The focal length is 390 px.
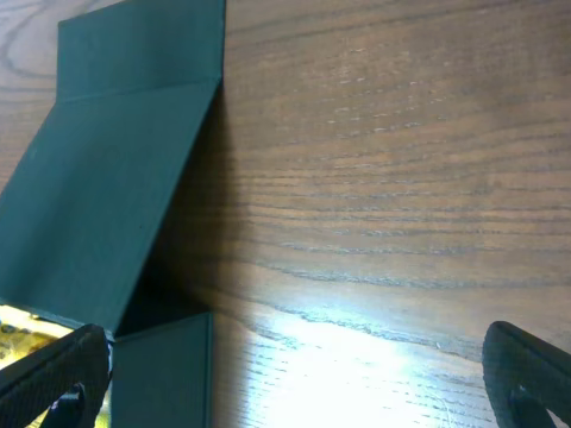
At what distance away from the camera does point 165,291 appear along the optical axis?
297 mm

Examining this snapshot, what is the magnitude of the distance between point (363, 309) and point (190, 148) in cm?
14.5

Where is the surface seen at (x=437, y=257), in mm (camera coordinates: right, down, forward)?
(79, 23, 200)

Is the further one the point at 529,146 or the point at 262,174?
the point at 262,174

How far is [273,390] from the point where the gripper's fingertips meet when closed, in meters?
0.175

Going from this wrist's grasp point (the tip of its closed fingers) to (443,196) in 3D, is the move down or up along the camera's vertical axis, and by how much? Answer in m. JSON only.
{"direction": "up", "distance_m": 0.043}

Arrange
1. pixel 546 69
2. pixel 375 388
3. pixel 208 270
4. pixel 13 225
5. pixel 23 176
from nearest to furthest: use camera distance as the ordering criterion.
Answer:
pixel 546 69, pixel 375 388, pixel 208 270, pixel 13 225, pixel 23 176

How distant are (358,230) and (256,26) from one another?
0.152 metres

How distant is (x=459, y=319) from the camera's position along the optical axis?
0.195 m

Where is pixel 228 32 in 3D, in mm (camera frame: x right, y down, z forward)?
(-39, -126, 267)

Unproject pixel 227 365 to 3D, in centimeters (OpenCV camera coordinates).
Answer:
(-4.0, 10.5, 26.8)

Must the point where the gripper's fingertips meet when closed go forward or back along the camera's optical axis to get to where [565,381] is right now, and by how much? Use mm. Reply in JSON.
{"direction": "back", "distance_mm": 28}

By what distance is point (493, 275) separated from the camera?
18.8cm

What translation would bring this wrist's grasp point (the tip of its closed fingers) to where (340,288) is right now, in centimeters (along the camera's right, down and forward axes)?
(3.2, 0.9, 13.2)

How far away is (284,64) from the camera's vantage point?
0.245 meters

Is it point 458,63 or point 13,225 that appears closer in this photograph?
point 458,63

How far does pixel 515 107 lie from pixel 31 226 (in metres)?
0.320

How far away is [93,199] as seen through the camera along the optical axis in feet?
0.873

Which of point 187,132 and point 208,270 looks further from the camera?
point 208,270

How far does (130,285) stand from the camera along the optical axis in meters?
0.214

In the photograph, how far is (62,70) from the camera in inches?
14.29

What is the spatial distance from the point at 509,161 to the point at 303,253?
122mm

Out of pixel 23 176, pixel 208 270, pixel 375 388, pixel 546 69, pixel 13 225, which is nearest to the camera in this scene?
pixel 546 69

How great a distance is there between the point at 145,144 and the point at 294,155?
0.350ft

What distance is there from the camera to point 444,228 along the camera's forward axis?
19.9 cm

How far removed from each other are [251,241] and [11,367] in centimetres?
18.9

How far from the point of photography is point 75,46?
35.3cm
